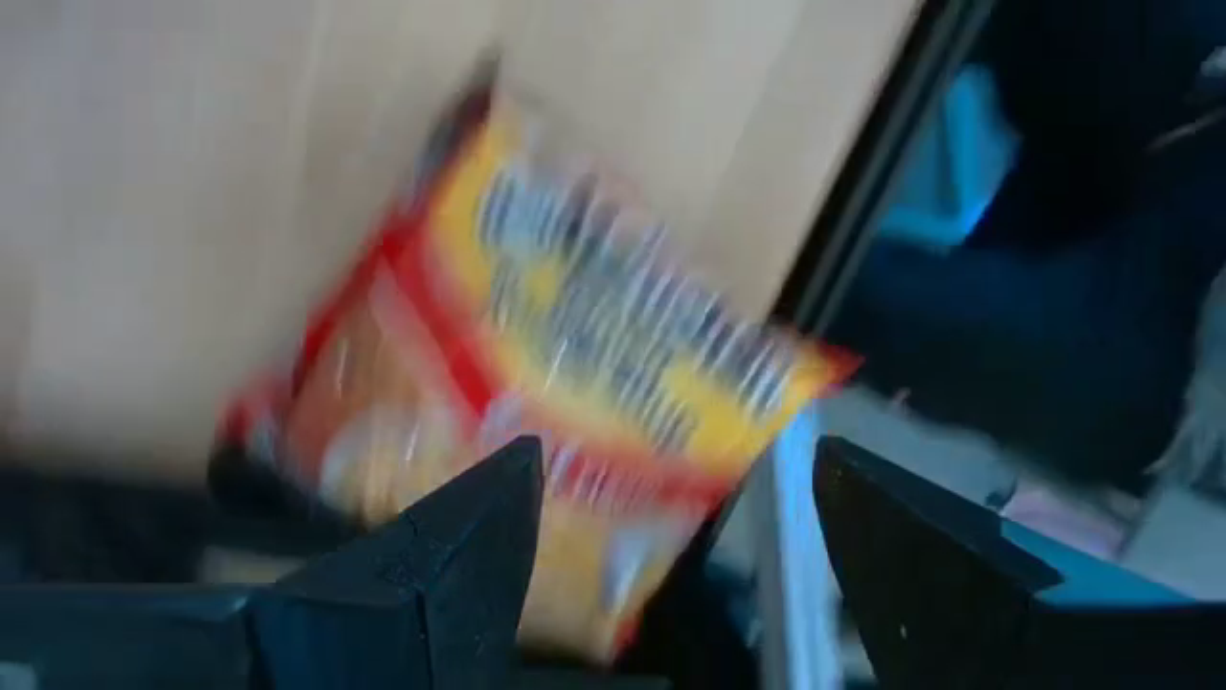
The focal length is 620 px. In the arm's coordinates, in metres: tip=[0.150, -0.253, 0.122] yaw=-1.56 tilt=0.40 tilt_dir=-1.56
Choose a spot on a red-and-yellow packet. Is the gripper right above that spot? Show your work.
Red-and-yellow packet: at (556, 365)
Where the gripper would land: (531, 314)
Gap right in the picture ≈ 0.006 m
Gap up in the picture ≈ -0.016 m
Picture right, in the arm's axes = (cos(yaw), sin(yaw)) = (cos(-1.56), sin(-1.56)) = (0.011, -1.000)
Picture up, in the arm's axes = (-sin(yaw), cos(yaw)) = (1.000, 0.011)
Move = gap right × picture right + gap up × picture up = 0.006 × (0.011, -1.000) + (-0.016) × (1.000, 0.011) = (-0.016, -0.006) m
Target = tip + move = (0.150, -0.253) + (-0.016, -0.006) = (0.134, -0.259) m
Length of the move = √((-0.016)² + (-0.006)²) = 0.017 m
Lined up (within 0.02 m)? 0.017 < 0.02, so yes
